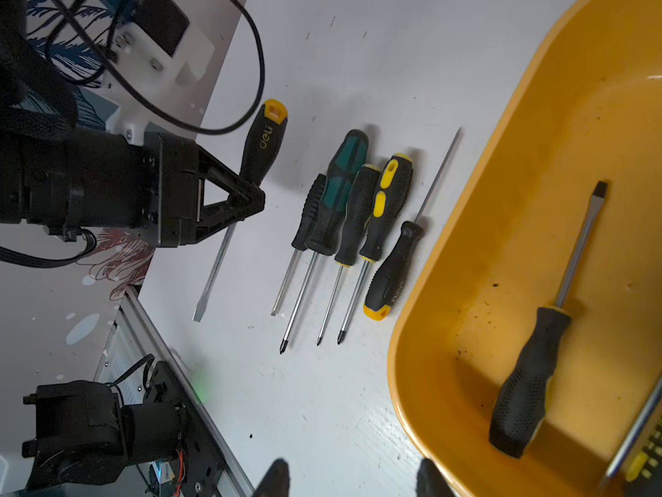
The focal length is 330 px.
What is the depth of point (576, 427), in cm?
18.2
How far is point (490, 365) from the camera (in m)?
0.21
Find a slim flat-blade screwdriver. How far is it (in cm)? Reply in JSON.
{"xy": [545, 342], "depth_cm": 18.1}
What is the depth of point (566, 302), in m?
0.19
